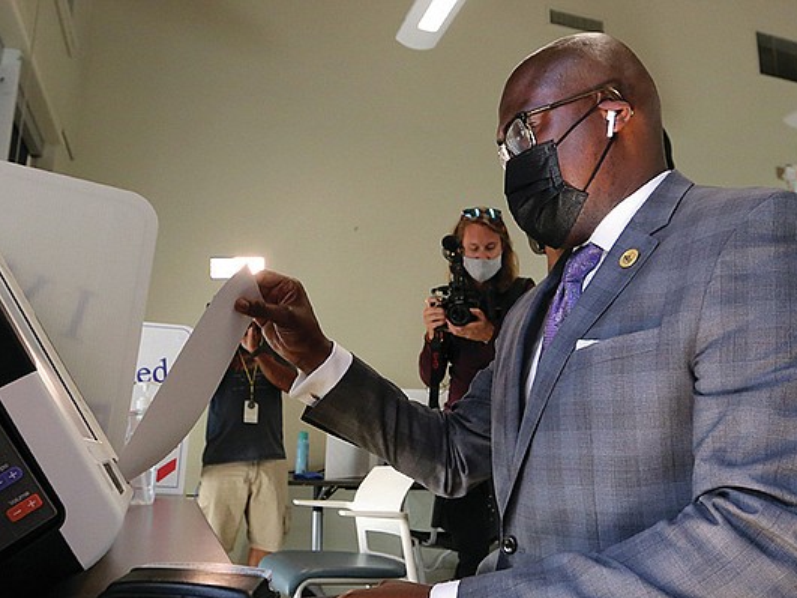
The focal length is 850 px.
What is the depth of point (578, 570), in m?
0.59
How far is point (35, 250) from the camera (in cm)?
81.7
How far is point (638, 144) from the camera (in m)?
0.92
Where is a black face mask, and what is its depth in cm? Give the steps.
Pixel: (545, 191)
Edge pixels: (541, 242), (550, 140)
Size in the image = sqrt((550 - 541)^2 + (242 - 140)^2) = 102 px
Actual size ≈ 11.4 cm
Distance from the camera = focal length * actual size / size in the image = 850 * 11.4 / 102 = 95.0 cm
